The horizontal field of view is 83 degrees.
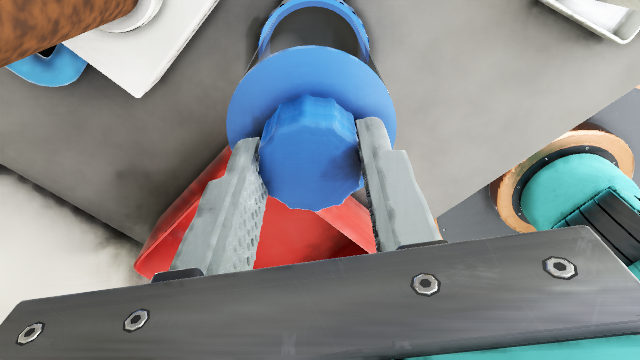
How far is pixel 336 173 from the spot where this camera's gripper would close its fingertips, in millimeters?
20

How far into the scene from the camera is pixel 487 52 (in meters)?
0.291

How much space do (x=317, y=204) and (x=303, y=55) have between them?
0.059 m

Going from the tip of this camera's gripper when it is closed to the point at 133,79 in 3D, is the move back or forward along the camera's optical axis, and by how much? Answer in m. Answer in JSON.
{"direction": "forward", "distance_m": 0.109}

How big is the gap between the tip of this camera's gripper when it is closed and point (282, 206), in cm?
22.8

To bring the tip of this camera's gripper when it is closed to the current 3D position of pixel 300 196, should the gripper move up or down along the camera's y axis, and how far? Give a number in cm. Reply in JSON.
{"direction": "down", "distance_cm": 2.0}

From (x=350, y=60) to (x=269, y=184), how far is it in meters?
0.059

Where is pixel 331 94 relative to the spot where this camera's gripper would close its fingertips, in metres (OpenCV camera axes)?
(0.008, -0.022, -0.006)

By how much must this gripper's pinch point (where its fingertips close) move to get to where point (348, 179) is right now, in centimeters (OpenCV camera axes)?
(1.5, 1.3, -1.3)

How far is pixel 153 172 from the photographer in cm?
35.4

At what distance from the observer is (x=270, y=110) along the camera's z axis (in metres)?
0.150

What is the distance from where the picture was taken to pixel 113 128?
327 millimetres

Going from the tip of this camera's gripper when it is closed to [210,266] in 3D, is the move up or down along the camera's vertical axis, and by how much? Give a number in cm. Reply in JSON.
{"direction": "down", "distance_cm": 3.5}

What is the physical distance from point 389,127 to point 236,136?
68 millimetres

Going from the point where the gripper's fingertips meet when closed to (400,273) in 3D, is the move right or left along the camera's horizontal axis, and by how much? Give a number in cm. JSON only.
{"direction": "right", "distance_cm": 1.7}

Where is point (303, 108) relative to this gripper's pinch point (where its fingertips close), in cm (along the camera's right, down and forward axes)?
(-0.3, -1.3, -1.8)

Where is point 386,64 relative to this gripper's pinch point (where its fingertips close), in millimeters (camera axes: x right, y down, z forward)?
(58, -82, 144)

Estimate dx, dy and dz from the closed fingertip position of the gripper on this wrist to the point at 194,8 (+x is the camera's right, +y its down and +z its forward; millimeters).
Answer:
(-78, -99, 83)

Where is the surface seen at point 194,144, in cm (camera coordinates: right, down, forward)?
(-11.7, -3.3, 33.7)

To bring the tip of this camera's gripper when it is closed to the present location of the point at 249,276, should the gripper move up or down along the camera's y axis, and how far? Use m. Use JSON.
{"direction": "down", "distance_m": 0.031}
